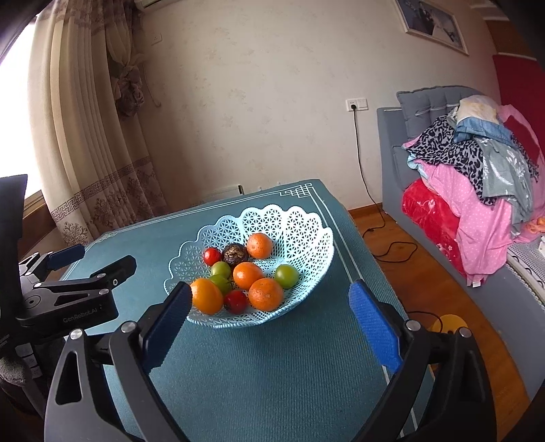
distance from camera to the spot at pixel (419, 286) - 94 centimetres.
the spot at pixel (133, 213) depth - 100 centimetres.
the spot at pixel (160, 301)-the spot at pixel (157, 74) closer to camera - The spot at pixel (160, 301).
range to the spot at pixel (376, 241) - 137 centimetres.
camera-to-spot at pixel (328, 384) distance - 14 centimetres.
